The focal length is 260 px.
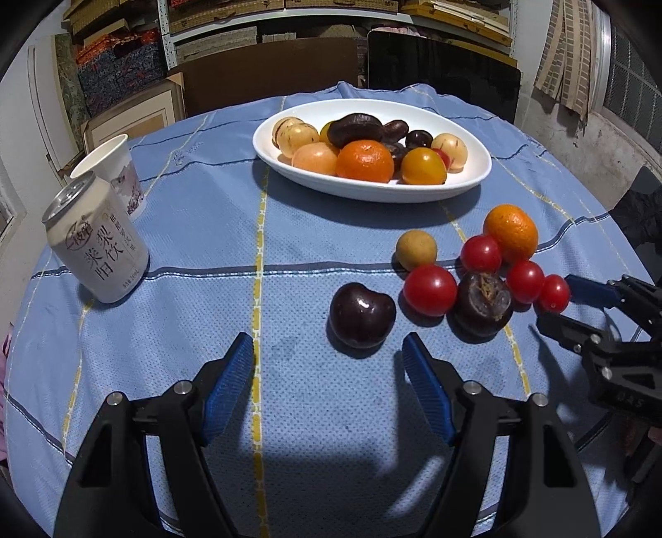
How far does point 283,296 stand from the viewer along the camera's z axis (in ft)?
0.498

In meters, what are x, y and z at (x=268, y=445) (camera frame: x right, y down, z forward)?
(-0.029, 0.084, 0.101)

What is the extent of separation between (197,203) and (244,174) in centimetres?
5.9

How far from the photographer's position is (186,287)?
157mm

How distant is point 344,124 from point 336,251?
0.334 ft

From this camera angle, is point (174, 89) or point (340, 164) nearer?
point (340, 164)

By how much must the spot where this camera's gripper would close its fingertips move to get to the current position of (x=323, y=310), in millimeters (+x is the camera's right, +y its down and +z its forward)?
(-2, -13, 15)

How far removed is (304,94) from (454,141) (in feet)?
1.216

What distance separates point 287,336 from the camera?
0.449 ft

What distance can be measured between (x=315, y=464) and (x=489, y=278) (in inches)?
5.47

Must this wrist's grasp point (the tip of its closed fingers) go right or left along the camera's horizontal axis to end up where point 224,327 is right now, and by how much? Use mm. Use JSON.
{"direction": "left", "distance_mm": 61}

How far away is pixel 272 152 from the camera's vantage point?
0.752ft

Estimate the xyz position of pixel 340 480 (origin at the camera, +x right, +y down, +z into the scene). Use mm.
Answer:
(6, 98, 90)

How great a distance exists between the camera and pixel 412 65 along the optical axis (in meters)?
0.849

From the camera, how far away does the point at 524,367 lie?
117 mm

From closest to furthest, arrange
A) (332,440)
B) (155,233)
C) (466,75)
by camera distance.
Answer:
(332,440) < (155,233) < (466,75)

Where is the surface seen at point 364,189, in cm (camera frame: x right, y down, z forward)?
(2.5, -5.6, 16.5)

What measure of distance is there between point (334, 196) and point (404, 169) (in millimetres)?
64

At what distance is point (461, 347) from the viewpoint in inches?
5.05

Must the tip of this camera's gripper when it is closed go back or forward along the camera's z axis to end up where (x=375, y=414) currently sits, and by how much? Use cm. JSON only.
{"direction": "back", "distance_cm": 2.0}

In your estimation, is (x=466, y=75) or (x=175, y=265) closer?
(x=175, y=265)

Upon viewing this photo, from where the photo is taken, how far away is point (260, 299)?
0.151 m

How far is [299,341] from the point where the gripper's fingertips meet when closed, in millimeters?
16

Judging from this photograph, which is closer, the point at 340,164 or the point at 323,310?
the point at 323,310

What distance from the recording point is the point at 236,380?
3.69 inches

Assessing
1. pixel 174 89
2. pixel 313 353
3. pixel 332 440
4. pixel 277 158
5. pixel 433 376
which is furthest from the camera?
pixel 174 89

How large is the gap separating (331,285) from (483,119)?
1.682ft
